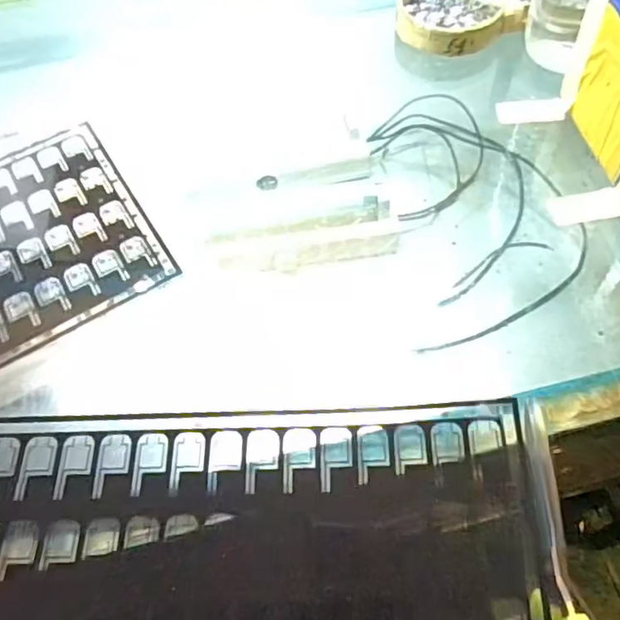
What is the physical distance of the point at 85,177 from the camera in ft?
1.22

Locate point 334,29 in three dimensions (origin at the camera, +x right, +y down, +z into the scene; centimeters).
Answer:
(3.3, -37.3, 73.9)

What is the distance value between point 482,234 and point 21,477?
0.42 metres

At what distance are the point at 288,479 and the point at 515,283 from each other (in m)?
0.34

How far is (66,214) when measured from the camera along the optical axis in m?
0.35

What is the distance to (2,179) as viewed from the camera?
0.37 metres

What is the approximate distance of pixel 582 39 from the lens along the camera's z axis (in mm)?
341

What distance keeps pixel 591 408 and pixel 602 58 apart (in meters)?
0.21

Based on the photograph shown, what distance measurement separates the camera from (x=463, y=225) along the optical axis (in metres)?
0.55

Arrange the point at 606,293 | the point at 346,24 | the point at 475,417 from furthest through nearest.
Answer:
the point at 346,24 > the point at 606,293 > the point at 475,417

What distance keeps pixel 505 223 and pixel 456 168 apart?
7.9cm

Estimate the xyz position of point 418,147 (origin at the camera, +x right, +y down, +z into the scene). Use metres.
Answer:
(0.118, -0.176, 0.604)

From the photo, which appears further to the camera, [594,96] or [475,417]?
[594,96]

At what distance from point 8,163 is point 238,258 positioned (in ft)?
0.61

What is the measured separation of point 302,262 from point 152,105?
528mm

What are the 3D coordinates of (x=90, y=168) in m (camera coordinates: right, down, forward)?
(-0.140, -0.091, 0.373)

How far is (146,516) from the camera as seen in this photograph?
0.26 meters

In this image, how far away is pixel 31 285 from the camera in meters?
0.33

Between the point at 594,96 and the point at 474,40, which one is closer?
the point at 594,96

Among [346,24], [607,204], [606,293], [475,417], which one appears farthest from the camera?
[346,24]

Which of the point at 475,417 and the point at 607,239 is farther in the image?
the point at 607,239

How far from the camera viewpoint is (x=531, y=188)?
55.5 cm

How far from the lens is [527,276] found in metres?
0.51
